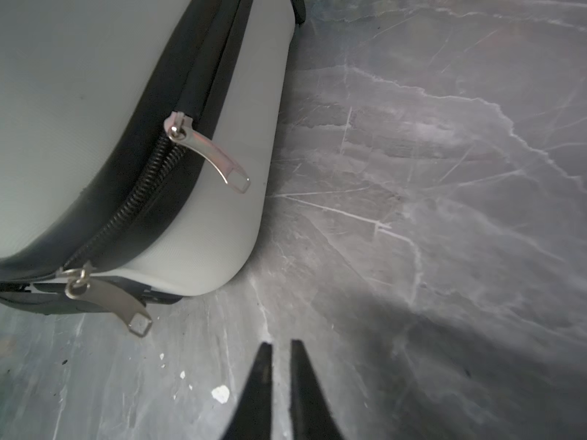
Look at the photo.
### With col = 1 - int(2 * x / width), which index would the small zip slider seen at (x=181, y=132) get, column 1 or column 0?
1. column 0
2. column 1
2

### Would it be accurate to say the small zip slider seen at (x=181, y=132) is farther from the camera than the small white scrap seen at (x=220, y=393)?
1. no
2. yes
1

